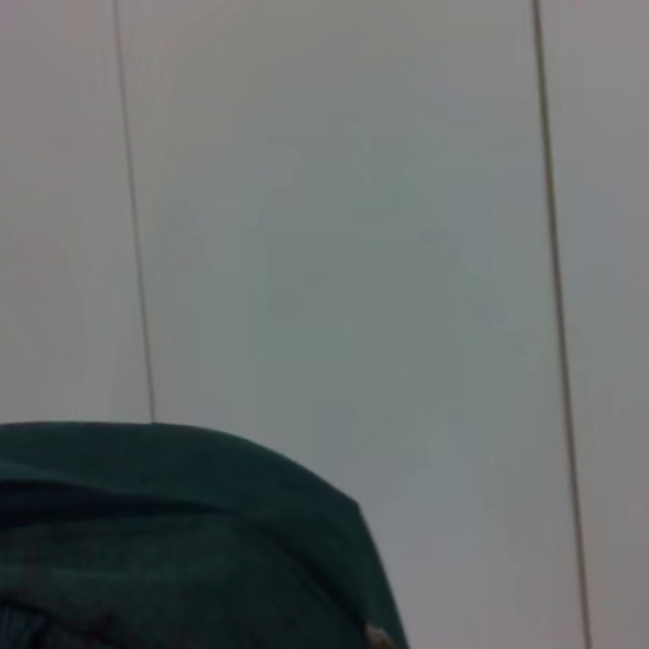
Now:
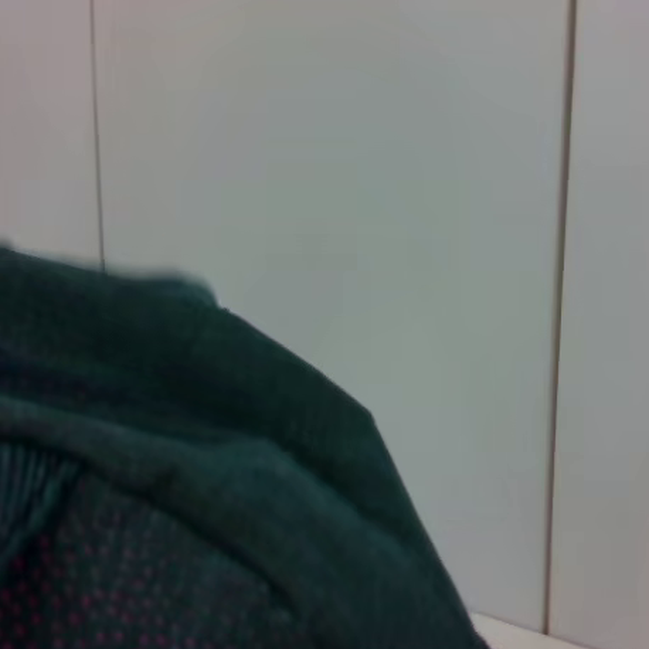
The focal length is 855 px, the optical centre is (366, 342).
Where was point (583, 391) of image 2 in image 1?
[599, 489]
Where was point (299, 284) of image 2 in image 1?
[335, 412]
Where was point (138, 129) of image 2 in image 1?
[182, 289]
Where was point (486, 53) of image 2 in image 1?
[480, 204]
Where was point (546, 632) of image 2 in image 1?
out of view
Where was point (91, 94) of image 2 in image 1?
[139, 262]
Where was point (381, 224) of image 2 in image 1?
[404, 354]
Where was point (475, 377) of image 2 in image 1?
[501, 484]
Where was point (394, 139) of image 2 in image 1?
[408, 281]
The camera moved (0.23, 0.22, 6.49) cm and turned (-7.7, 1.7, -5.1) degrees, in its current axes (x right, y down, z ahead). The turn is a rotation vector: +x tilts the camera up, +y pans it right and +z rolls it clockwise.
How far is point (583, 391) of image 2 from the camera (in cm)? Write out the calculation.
Match in image 1: (599, 489)
Lens distortion: small
Corrected for the turn = (599, 489) rotated by (7.7, -1.7, 5.1) degrees = (560, 391)
Parallax in x = 560 − 583 = -23 px
Pixels from centre = 560 − 366 = 194 px
Depth = (focal length × move right − pixels from centre × move ahead) / parallax = (855 × 0.23 − 194 × 6.49) / (-23) = (196.65 − 1259.06) / (-23) = -1062.41 / (-23) = 46.2 cm
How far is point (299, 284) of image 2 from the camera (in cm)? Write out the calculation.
Match in image 1: (335, 412)
Lens distortion: small
Corrected for the turn = (335, 412) rotated by (7.7, -1.7, 5.1) degrees = (309, 293)
Parallax in x = 309 − 299 = 10 px
Pixels from centre = 309 − 366 = -57 px
Depth = (focal length × move right − pixels from centre × move ahead) / parallax = (855 × 0.23 − (-57) × 6.49) / 10 = (196.65 − (-369.93)) / 10 = 566.58 / 10 = 56.7 cm
